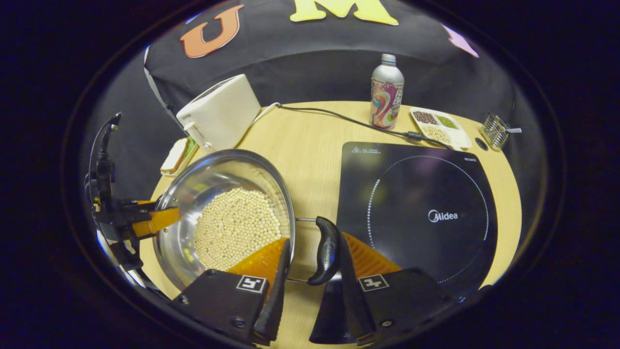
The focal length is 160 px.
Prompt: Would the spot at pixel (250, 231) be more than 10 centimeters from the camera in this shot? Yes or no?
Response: Yes

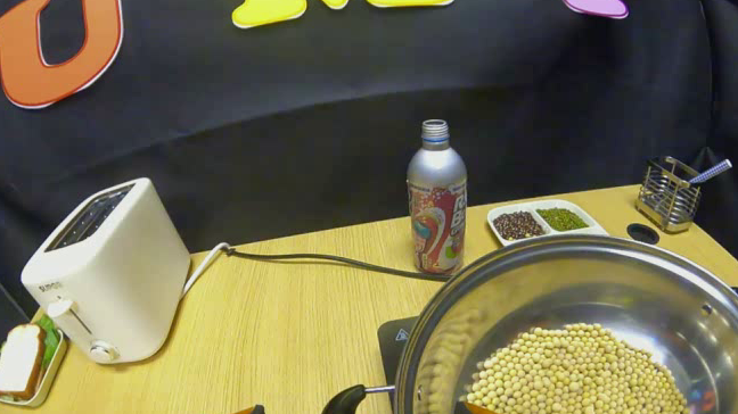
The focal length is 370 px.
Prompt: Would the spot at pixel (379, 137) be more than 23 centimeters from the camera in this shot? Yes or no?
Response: Yes

